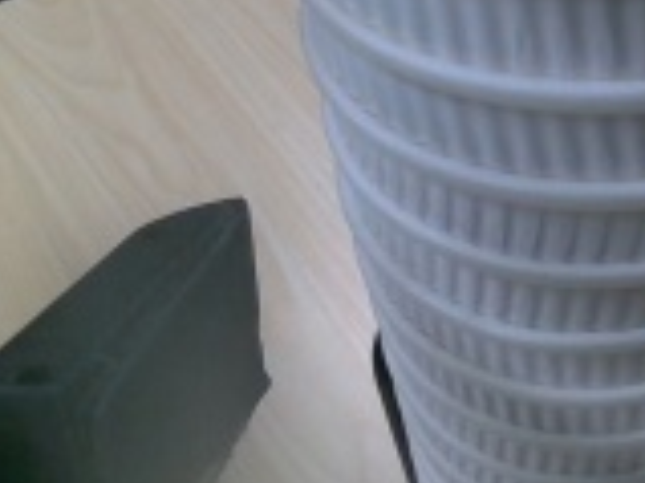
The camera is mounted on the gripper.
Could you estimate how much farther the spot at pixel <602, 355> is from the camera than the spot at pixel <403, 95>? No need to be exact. 2 cm.
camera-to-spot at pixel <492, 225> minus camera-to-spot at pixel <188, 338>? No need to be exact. 2 cm.
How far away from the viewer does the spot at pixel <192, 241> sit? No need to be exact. 9 cm.
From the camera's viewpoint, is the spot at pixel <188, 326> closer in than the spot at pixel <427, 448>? Yep.
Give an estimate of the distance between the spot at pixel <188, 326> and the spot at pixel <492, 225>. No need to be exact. 4 cm.
